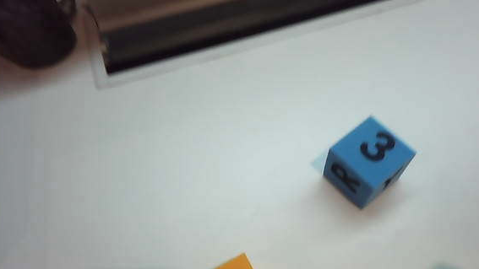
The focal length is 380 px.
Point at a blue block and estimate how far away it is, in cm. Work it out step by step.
Pixel: (370, 158)
Edges: (340, 189), (392, 133)
Span in pixels = sqrt((392 - 340)^2 + (189 - 133)^2) = 76 px
Physical span ≈ 6.7 cm
Distance = focal length * physical span / span in pixels = 380 * 6.7 / 76 = 33.5 cm
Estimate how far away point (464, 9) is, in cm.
45.7
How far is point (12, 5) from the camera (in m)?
0.368
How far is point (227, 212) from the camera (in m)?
0.347
